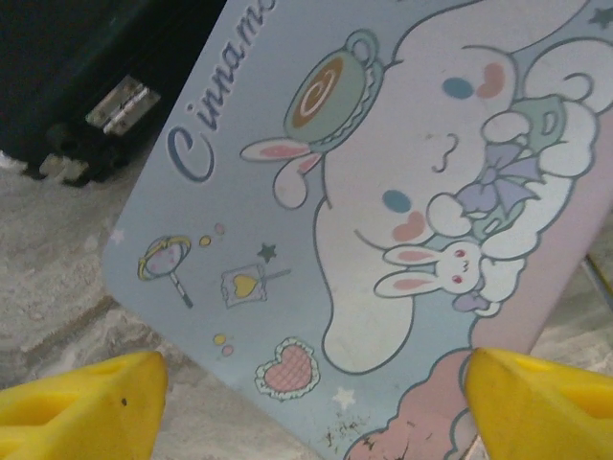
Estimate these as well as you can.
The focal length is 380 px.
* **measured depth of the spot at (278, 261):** 11.2 centimetres
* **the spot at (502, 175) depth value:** 9.4 centimetres
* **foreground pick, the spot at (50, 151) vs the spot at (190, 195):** the spot at (190, 195)
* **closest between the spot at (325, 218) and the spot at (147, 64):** the spot at (325, 218)
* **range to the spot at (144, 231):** 12.7 centimetres
